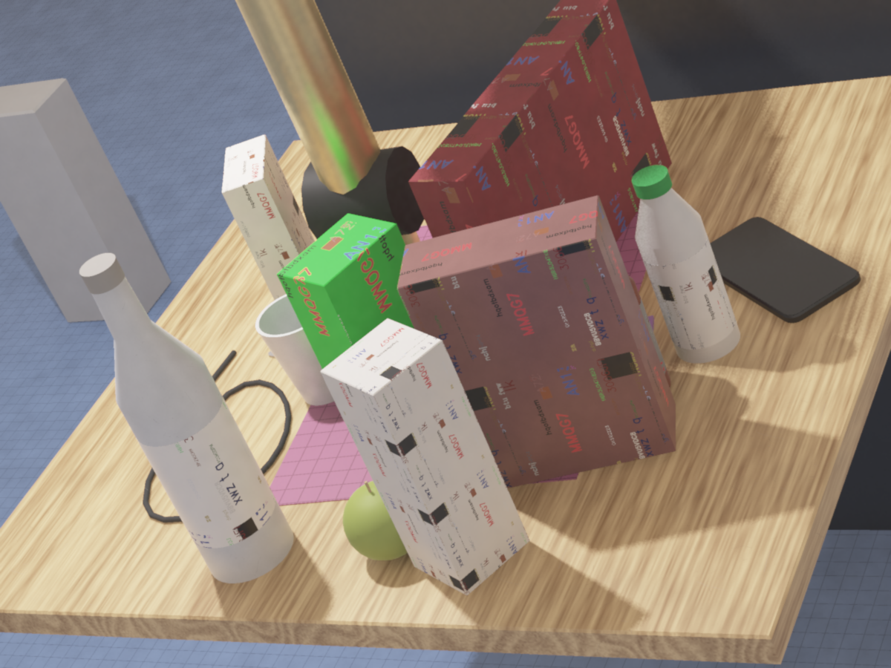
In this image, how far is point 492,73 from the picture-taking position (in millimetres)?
2270

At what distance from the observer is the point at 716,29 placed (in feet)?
6.962

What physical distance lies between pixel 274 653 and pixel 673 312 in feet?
3.938

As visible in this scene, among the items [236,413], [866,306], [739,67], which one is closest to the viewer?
[866,306]

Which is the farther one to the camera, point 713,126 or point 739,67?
point 739,67

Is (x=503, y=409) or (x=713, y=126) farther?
(x=713, y=126)

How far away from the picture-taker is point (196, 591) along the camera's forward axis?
1688 millimetres

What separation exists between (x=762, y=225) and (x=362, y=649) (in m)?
1.052

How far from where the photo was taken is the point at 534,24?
220.6cm

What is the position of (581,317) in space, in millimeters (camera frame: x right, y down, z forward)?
(104, -13, 1545)

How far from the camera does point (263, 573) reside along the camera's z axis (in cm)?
167.4

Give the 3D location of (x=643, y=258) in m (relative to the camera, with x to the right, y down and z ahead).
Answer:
(0.162, -0.062, 1.662)

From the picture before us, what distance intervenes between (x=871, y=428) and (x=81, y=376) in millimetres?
1579

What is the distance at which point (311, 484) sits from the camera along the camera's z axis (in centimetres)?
175.3

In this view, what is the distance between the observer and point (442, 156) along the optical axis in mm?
1737

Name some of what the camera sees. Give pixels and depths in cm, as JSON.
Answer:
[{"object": "bottle", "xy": [189, 436], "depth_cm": 159.6}]

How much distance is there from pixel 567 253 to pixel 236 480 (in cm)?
33.6

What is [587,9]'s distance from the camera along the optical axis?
187.0 centimetres
